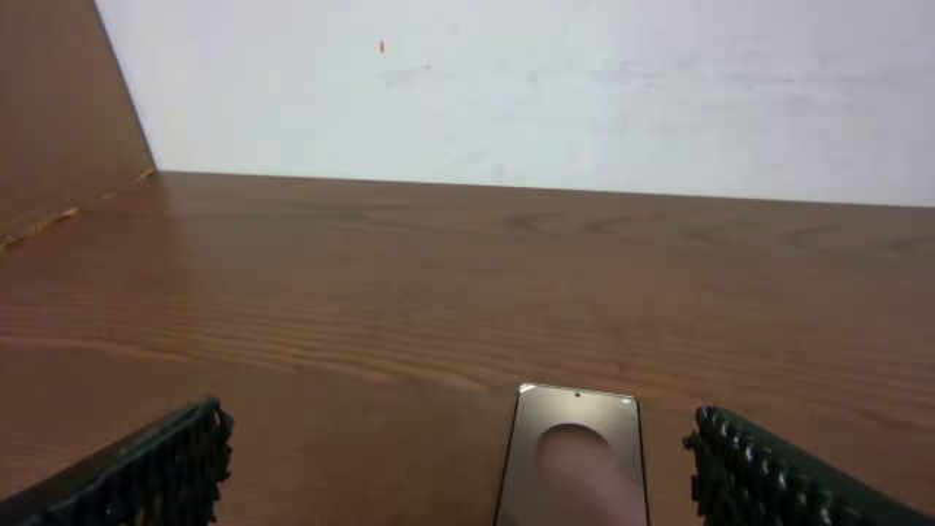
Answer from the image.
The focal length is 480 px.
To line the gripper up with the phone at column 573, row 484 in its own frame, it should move 2.2 inches right and 5.9 inches down.
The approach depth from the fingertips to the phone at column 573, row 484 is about 4.3 inches.
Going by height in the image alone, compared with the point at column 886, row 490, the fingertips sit higher.
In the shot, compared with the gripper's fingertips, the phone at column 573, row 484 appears lower.
